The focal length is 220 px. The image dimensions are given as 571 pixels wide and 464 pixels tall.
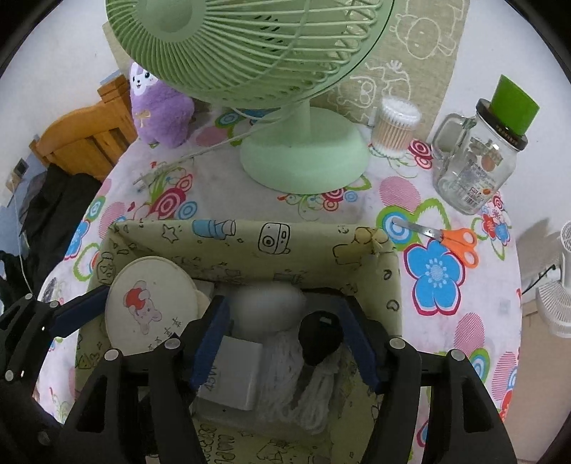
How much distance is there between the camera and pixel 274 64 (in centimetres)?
9.1

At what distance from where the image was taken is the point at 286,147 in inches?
9.89

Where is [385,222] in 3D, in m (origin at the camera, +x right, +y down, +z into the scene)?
(0.112, -0.024, 0.223)

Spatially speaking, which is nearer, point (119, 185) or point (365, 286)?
point (365, 286)

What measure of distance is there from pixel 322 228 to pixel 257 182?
0.17 m

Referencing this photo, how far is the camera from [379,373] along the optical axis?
0.202 feet

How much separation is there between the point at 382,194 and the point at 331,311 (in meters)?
0.15

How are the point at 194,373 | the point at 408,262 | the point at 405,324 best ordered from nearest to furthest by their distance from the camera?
the point at 194,373
the point at 405,324
the point at 408,262

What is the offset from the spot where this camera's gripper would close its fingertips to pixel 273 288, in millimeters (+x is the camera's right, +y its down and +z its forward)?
(-9, 0, 48)

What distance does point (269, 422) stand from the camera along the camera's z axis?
0.13 meters

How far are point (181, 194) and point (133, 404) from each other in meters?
0.26

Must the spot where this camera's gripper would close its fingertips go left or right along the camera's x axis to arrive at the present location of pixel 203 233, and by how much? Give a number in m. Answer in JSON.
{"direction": "left", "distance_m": 0.047}

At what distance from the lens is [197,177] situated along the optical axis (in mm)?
273

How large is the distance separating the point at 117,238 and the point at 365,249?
170 millimetres

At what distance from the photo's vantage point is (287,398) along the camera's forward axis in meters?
0.14

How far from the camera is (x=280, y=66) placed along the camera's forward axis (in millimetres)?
93

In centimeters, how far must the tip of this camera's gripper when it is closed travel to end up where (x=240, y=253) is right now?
4.1

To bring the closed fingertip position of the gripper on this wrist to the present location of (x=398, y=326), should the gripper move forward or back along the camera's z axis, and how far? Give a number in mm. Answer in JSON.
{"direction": "back", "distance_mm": 40}

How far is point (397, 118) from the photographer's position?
209mm

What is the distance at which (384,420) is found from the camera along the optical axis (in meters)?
0.04

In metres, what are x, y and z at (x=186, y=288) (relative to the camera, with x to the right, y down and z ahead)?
(-0.056, 0.025, 0.115)

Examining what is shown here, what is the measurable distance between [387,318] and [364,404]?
50 millimetres

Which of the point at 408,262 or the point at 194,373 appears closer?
the point at 194,373

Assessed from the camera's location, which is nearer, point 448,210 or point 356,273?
point 356,273

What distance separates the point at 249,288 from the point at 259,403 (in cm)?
10.0

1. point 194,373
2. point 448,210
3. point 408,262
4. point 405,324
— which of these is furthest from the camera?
point 448,210

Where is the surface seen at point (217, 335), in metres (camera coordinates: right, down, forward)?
(-0.032, 0.044, 0.097)
